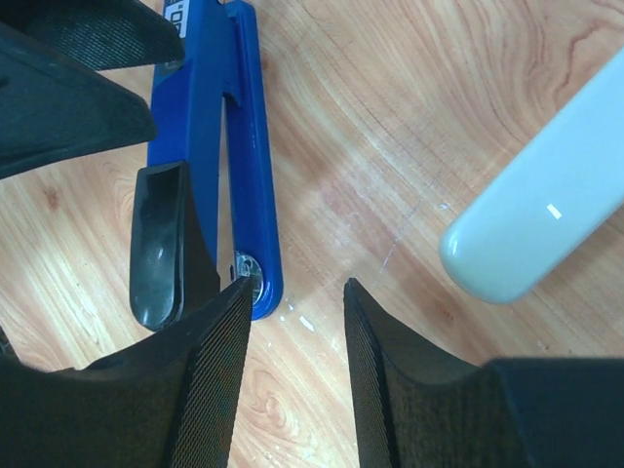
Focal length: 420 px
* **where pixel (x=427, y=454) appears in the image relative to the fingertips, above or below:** below
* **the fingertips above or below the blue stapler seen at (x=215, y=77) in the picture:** below
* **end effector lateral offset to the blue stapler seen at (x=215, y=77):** left by 3.6 centimetres
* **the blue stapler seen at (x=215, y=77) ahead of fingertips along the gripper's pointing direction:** 8.4 centimetres
